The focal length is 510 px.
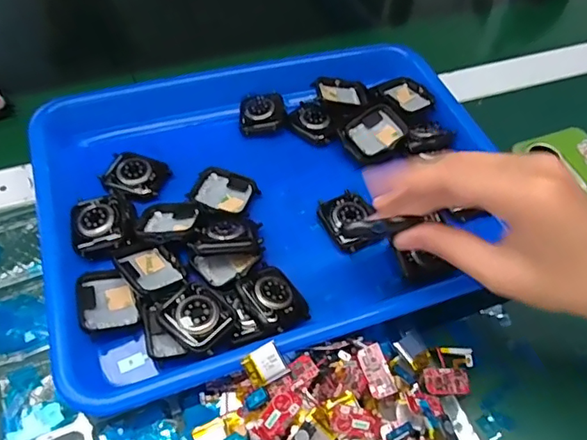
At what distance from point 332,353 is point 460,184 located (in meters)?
0.12

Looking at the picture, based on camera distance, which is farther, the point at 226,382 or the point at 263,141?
the point at 263,141

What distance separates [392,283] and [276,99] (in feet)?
0.59

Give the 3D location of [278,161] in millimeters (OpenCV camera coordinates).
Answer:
(-11, -45, 398)

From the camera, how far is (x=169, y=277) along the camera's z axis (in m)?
0.33

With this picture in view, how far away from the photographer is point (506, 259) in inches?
9.89

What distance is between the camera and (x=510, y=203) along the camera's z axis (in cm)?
23.2

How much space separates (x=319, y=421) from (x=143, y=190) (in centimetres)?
19.9

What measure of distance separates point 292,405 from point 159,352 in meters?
0.09

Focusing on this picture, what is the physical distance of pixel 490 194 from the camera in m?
0.23

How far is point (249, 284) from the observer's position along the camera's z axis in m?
0.32

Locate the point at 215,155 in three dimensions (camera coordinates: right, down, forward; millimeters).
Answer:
(-60, -50, 396)

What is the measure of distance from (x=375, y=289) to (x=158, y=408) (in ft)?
0.50

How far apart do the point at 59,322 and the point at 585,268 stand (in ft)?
0.91

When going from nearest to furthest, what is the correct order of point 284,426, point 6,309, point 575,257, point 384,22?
1. point 575,257
2. point 284,426
3. point 6,309
4. point 384,22

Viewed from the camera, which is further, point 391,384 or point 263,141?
point 263,141

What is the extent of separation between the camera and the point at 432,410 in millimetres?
289

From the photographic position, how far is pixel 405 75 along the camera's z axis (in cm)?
45.4

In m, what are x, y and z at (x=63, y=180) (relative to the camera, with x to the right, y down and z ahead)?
(-0.161, -0.028, 0.359)

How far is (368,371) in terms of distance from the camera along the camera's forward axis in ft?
0.97

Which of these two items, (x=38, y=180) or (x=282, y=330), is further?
(x=38, y=180)

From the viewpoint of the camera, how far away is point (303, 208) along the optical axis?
0.37 metres

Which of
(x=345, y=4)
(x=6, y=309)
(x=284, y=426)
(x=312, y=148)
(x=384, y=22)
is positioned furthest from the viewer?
(x=345, y=4)
